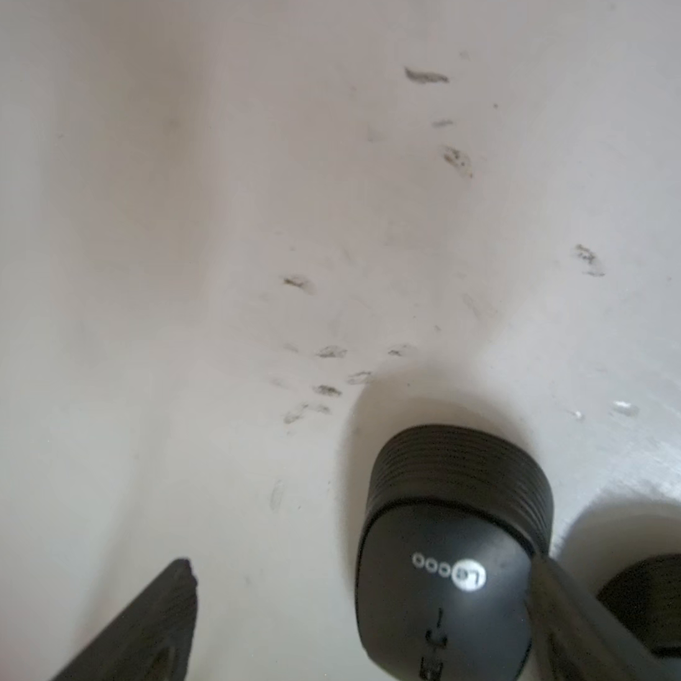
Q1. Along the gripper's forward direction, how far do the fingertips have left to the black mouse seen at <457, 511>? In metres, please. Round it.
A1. 0.02

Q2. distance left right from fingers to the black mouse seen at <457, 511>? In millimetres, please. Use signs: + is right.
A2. 27

